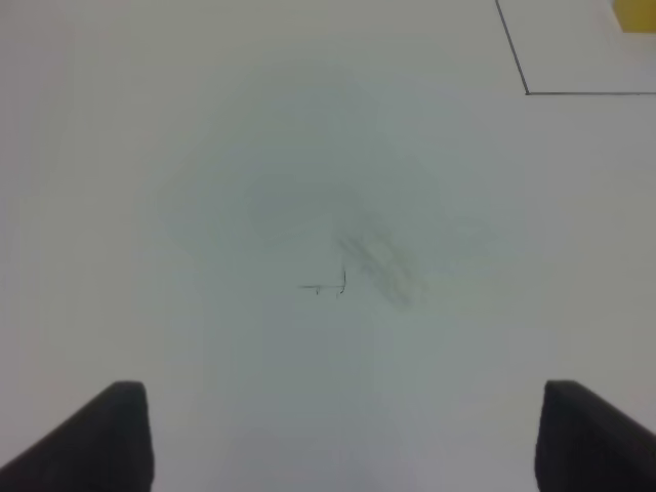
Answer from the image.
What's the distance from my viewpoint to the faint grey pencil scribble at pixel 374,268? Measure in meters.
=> 0.410 meters
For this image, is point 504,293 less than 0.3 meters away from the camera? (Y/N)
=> N
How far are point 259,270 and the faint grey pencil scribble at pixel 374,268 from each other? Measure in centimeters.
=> 7.5 centimeters
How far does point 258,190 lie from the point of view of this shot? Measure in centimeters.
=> 44.5 centimeters
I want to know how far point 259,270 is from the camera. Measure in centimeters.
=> 40.8 centimeters
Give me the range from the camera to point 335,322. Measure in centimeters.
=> 38.8 centimeters
